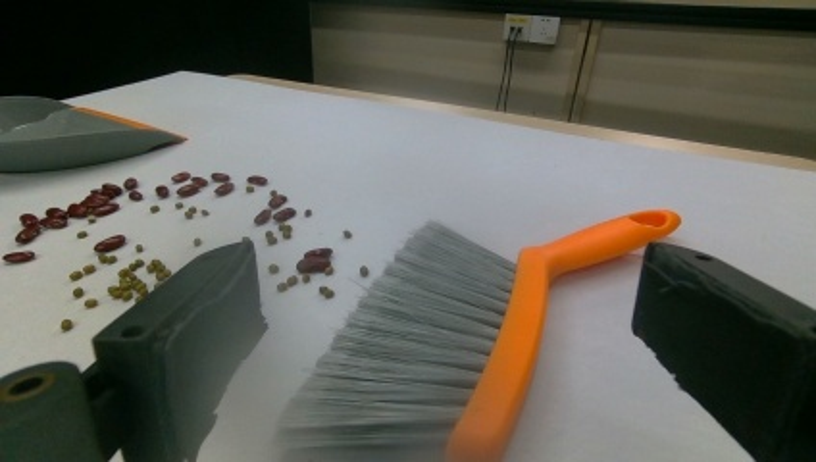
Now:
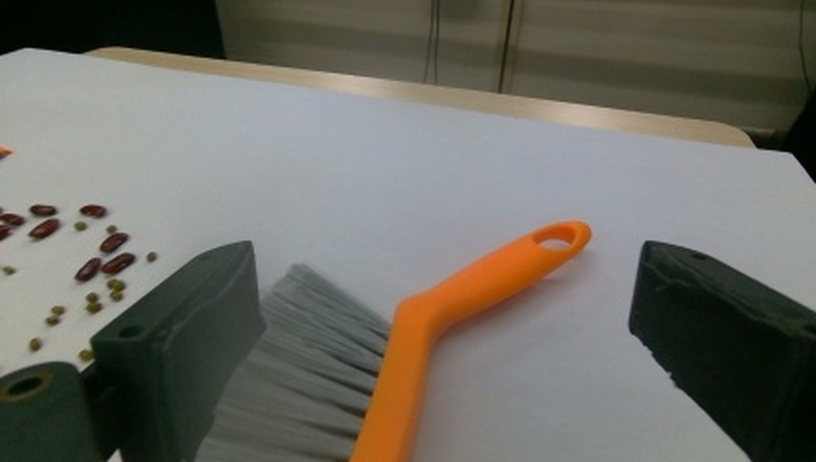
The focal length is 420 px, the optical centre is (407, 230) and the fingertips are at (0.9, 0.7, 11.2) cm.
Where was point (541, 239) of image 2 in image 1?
[638, 220]
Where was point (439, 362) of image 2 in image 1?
[553, 301]
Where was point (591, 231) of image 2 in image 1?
[681, 219]
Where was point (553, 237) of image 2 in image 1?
[648, 219]
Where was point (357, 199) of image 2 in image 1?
[466, 187]
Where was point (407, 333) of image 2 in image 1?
[531, 269]
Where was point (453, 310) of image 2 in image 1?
[566, 260]
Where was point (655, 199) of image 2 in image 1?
[736, 206]
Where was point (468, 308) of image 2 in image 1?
[576, 263]
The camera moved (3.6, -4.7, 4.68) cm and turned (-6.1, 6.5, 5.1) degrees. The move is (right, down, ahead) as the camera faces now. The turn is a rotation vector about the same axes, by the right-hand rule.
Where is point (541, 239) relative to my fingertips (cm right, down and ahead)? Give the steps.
In image 1: (638, 220)
Lens distortion: small
Corrected for the turn = (638, 220) rotated by (6.1, -6.5, -5.1) degrees = (578, 159)
Parallax in y = 159 - 239 = -80 px
Pixels from centre = 159 - 230 = -71 px
Depth = (focal length * move down - pixels from centre * move ahead) / parallax = (420 * (-4.7) - (-71) * 4.68) / (-80) = (-1974 - (-332.28)) / (-80) = -1641.72 / (-80) = 20.5 cm
Right of the camera = (x - centre x) * depth / focal length = (541 - 407) * 20.5 / 420 = 6.5 cm
Down from the camera = (y - centre y) * depth / focal length = (239 - 230) * 20.5 / 420 = 0.4 cm
Offset = (right, down, depth) - fingertips = (6.5, 0.4, 20.5) - (0.9, 0.7, 11.2) = (5.6, -0.3, 9.3) cm
Between the fingers? no
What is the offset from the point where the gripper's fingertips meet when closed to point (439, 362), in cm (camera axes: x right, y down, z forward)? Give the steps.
In image 1: (553, 301)
Lens distortion: small
Corrected for the turn = (553, 301) rotated by (6.1, -6.5, -5.1) degrees = (504, 244)
Parallax in y = 244 - 362 = -118 px
Pixels from centre = 244 - 230 = 14 px
Depth = (focal length * move down - pixels from centre * move ahead) / parallax = (420 * (-4.7) - 14 * 4.68) / (-118) = (-1974 - 65.52) / (-118) = -2039.52 / (-118) = 17.3 cm
Right of the camera = (x - centre x) * depth / focal length = (439 - 407) * 17.3 / 420 = 1.3 cm
Down from the camera = (y - centre y) * depth / focal length = (362 - 230) * 17.3 / 420 = 5.4 cm
Offset = (right, down, depth) - fingertips = (1.3, 5.4, 17.3) - (0.9, 0.7, 11.2) = (0.4, 4.7, 6.1) cm
Between the fingers? no
